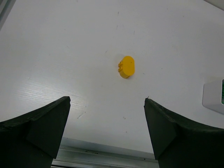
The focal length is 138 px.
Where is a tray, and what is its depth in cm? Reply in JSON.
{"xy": [212, 98], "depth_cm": 46.8}
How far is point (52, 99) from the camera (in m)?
0.36
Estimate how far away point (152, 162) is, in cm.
41.0
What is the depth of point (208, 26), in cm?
60.6
